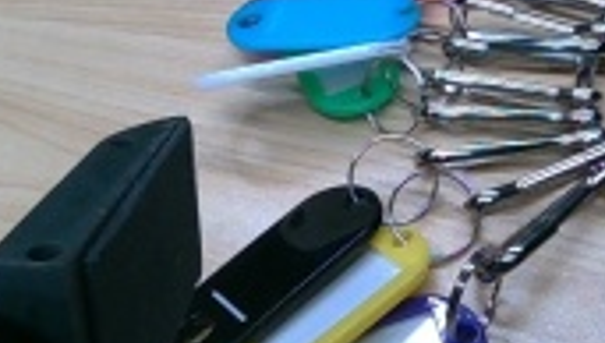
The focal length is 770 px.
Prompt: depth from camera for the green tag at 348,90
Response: 17.2 cm

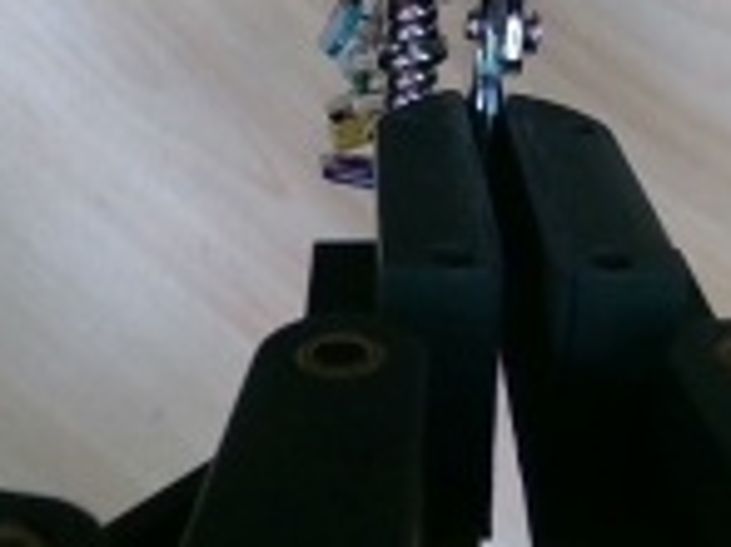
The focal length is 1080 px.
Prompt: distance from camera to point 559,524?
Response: 8.6 cm

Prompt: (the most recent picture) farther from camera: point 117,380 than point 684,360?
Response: Yes

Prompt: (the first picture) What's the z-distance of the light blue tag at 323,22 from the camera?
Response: 18.0 cm

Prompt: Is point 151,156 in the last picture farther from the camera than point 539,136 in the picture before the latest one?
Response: Yes

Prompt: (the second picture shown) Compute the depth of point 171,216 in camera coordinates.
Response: 33.3 cm

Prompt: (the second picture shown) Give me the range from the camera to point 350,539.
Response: 5.9 cm

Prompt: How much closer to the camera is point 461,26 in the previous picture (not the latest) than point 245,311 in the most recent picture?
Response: 16.5 cm

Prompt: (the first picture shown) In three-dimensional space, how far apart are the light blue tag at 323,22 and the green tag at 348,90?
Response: 1.9 cm

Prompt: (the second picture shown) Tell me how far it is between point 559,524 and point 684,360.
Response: 1.9 cm

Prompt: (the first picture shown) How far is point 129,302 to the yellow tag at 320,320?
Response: 5.7 cm

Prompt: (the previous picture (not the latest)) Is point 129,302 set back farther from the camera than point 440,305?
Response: No

